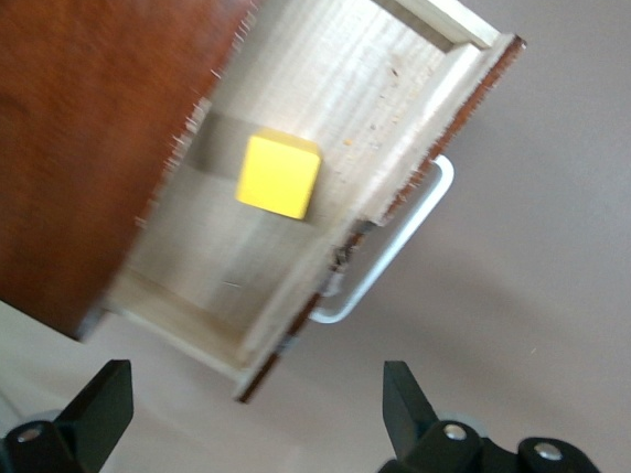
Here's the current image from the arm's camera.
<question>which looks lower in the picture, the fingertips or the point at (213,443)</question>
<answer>The point at (213,443).</answer>
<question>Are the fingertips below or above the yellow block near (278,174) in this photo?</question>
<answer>Below.</answer>
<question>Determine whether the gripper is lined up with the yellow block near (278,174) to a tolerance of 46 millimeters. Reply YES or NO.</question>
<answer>NO.</answer>
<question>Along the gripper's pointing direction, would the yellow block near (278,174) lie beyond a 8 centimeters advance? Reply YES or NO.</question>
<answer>YES.</answer>
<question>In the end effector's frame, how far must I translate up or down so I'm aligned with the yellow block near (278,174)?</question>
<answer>77 millimeters up.</answer>
